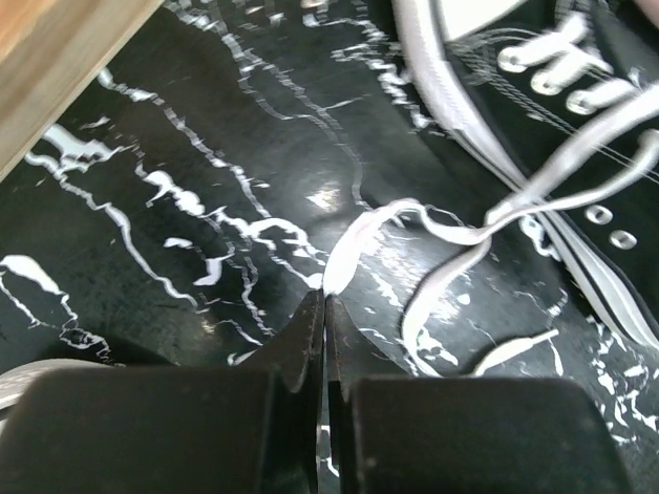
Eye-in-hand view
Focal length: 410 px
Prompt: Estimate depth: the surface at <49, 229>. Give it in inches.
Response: It's roughly 7.1 in from the lens.

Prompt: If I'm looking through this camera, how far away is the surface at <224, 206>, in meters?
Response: Looks like 0.194 m.

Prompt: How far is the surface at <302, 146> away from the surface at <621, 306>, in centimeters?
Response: The distance is about 18.4 cm.

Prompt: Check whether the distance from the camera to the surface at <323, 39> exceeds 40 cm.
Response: Nope

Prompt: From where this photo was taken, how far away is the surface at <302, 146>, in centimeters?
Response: Looks like 19.9 cm.

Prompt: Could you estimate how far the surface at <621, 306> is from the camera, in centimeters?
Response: Its depth is about 21.0 cm.

